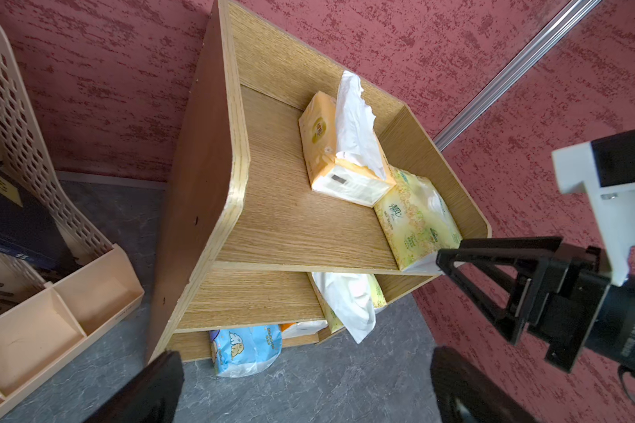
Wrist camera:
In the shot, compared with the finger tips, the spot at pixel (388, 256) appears higher.
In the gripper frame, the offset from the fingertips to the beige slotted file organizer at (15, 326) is 341 mm left, 160 mm down and 154 mm forward.
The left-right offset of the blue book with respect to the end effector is 349 mm left.
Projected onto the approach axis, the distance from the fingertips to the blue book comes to 202 mm.
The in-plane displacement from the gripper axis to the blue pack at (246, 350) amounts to 98 mm left and 285 mm down.
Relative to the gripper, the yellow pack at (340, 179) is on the right.
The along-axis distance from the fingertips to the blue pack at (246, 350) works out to 220 mm.
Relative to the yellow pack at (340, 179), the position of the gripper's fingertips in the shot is lower.
